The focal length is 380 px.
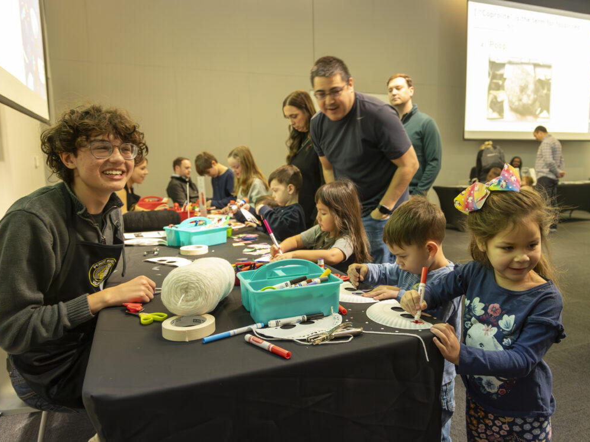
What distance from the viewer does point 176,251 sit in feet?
5.80

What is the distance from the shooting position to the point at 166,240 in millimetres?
1940

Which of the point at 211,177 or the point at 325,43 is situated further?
the point at 325,43

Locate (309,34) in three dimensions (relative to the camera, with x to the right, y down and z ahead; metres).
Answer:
(0.22, -2.81, 5.71)

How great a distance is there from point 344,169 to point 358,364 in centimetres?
148

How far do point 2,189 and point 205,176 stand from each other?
226cm

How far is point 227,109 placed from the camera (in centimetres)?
541

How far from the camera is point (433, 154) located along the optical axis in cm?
315

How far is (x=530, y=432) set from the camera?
954 millimetres

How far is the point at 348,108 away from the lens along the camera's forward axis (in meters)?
1.97

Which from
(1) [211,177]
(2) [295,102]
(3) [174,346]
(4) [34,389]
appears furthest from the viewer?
(1) [211,177]

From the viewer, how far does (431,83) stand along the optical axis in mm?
6556

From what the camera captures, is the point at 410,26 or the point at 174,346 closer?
the point at 174,346

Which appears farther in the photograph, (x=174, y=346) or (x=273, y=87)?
(x=273, y=87)

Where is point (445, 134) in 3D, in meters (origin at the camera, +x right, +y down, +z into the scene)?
(2.66, -1.54, 6.72)

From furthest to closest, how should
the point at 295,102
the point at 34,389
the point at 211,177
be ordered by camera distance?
the point at 211,177, the point at 295,102, the point at 34,389

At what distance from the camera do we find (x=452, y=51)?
6.62 metres

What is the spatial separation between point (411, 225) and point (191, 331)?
0.69m

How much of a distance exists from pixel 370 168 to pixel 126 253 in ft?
4.29

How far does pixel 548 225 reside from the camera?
953 millimetres

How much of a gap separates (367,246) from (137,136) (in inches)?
42.3

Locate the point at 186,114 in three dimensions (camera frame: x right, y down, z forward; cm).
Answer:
(-149, -147, 520)

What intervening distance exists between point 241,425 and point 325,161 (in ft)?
5.90
